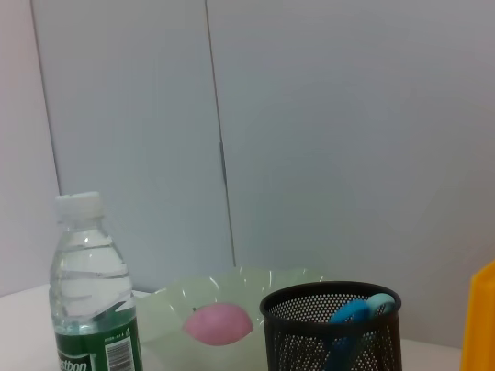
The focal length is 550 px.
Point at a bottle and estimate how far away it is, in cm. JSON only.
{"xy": [90, 294], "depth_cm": 39.4}
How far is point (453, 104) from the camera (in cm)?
46.2
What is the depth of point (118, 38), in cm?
73.3
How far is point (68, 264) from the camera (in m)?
0.397
